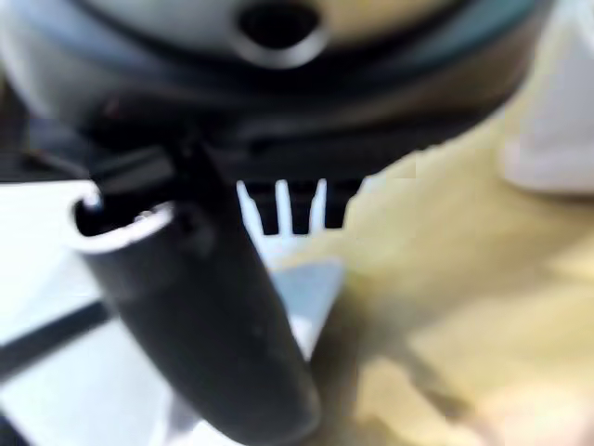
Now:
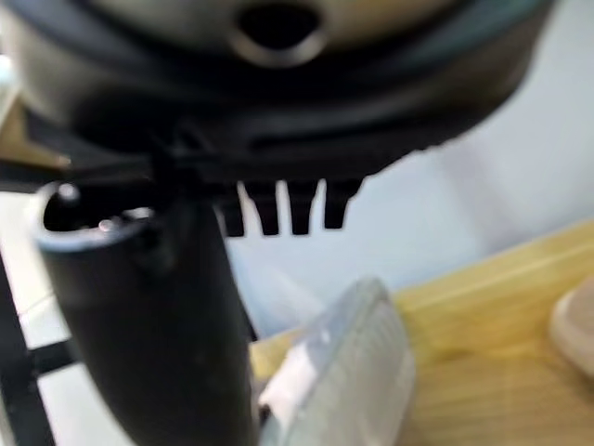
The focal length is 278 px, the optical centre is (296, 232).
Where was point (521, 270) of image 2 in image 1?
[491, 132]
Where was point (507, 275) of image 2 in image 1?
[479, 142]
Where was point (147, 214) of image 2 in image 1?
moved
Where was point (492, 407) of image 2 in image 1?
[499, 259]
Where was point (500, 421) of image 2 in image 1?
[513, 265]
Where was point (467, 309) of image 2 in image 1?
[448, 190]
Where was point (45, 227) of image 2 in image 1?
on the gripper
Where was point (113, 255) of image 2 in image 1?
on the gripper
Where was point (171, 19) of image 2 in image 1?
on the gripper
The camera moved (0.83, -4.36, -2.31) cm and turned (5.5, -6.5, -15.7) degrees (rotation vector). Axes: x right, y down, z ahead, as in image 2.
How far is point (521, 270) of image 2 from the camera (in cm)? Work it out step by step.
Match in image 1: (491, 132)
Lens distortion: small
With the camera's turn undone = (491, 132) rotated by (-5.5, 6.5, 15.7) degrees = (556, 217)
Parallax in y = 217 - 270 = -53 px
Pixels from centre = 217 - 232 = -15 px
Depth = (focal length × move down - pixels from centre × move ahead) / parallax = (278 × (-4.36) - (-15) × (-2.31)) / (-53) = (-1212.08 - 34.65) / (-53) = -1246.73 / (-53) = 23.5 cm
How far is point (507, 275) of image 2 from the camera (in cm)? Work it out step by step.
Match in image 1: (479, 142)
Lens distortion: small
With the camera's turn undone = (479, 142) rotated by (-5.5, 6.5, 15.7) degrees = (540, 224)
Parallax in y = 224 - 275 = -51 px
Pixels from centre = 224 - 232 = -8 px
Depth = (focal length × move down - pixels from centre × move ahead) / parallax = (278 × (-4.36) - (-8) × (-2.31)) / (-51) = (-1212.08 - 18.48) / (-51) = -1230.56 / (-51) = 24.1 cm
